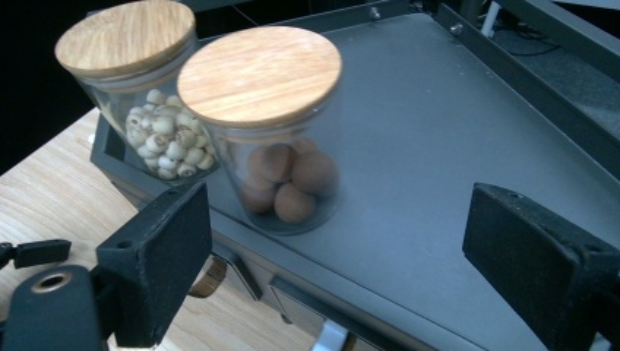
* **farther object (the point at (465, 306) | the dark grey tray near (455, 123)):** the dark grey tray near (455, 123)
